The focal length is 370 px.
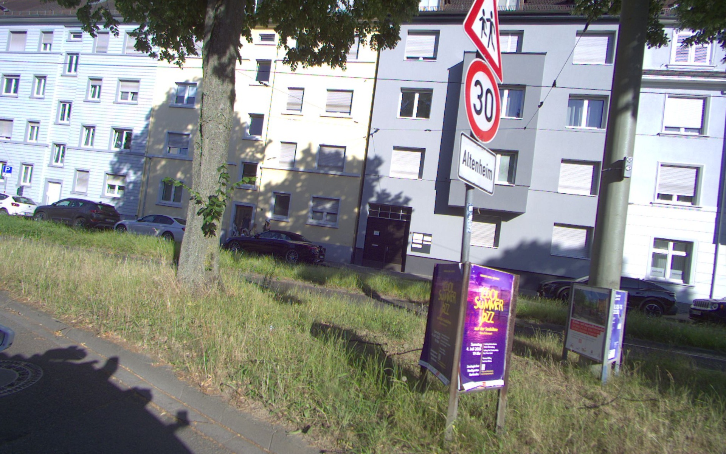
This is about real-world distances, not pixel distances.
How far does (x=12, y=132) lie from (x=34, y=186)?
435 cm

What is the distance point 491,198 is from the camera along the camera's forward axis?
10.3 ft

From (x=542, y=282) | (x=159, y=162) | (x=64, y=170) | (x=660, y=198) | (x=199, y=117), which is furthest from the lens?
(x=64, y=170)

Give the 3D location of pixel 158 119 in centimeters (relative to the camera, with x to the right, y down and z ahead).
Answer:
(-1320, -726, 2388)

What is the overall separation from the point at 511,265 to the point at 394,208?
25.9 feet

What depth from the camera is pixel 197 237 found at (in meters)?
5.74

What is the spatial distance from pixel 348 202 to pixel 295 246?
5321 millimetres

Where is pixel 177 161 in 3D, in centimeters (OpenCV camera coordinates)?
(-1176, -454, 2341)

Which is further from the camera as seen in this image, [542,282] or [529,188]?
[529,188]

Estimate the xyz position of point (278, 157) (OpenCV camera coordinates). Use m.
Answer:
(-5.08, -4.49, 22.01)

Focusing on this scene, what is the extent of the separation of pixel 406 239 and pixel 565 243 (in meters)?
7.90

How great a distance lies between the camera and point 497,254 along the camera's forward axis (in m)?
18.9

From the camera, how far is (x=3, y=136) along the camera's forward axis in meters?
26.8

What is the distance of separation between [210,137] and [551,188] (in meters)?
17.3

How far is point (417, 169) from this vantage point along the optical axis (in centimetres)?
2027

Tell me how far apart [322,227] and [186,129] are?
35.3ft

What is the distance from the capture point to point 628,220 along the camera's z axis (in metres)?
4.82

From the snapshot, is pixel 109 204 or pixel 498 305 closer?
pixel 498 305

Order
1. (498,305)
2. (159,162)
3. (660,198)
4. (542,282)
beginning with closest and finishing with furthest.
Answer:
(498,305)
(542,282)
(660,198)
(159,162)

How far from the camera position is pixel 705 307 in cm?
1384

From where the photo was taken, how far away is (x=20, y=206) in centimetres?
2095

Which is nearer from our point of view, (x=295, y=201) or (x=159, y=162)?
(x=295, y=201)

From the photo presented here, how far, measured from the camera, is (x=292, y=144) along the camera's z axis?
865 inches
